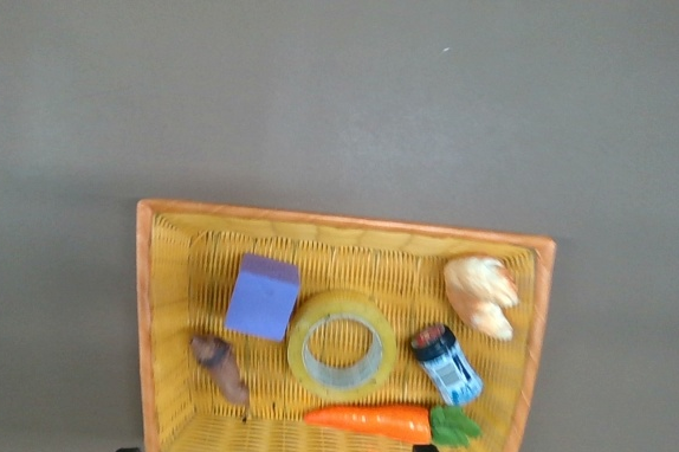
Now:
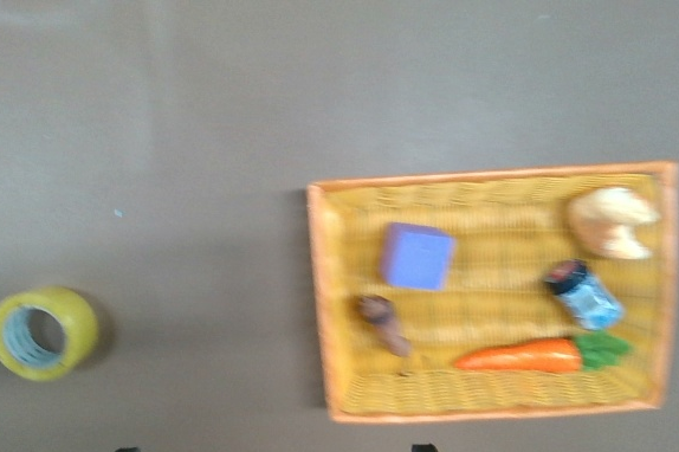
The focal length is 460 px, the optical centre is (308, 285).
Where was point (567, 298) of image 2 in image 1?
[427, 367]
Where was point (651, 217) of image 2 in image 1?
[513, 301]
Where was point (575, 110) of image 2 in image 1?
[470, 160]
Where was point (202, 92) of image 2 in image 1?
[44, 66]
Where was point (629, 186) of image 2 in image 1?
[507, 258]
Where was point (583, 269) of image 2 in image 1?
[450, 338]
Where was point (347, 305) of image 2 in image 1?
[185, 337]
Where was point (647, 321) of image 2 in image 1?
[508, 404]
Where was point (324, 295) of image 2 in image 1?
[145, 328]
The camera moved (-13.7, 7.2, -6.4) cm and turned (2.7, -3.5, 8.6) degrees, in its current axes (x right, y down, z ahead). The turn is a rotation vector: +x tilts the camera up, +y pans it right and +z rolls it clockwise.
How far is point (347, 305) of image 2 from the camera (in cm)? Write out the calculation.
Same point in image 1: (185, 337)
Lens distortion: small
Without the rotation = (185, 337) rotated by (-2.7, 3.5, -8.6) degrees = (224, 374)
Parallax in x = 224 − 347 = -123 px
Pixels from centre = 224 − 308 = -84 px
Depth = (focal length × move right − pixels from centre × move ahead) ÷ parallax = (460 × (-13.7) − (-84) × (-6.4)) ÷ (-123) = (-6302 − 537.6) ÷ (-123) = -6839.6 ÷ (-123) = 55.6 cm
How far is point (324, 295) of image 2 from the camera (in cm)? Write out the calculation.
Same point in image 1: (145, 328)
Lens distortion: small
Without the rotation = (145, 328) rotated by (-2.7, 3.5, -8.6) degrees = (185, 370)
Parallax in x = 185 − 324 = -139 px
Pixels from centre = 185 − 308 = -123 px
Depth = (focal length × move right − pixels from centre × move ahead) ÷ parallax = (460 × (-13.7) − (-123) × (-6.4)) ÷ (-139) = (-6302 − 787.2) ÷ (-139) = -7089.2 ÷ (-139) = 51.0 cm
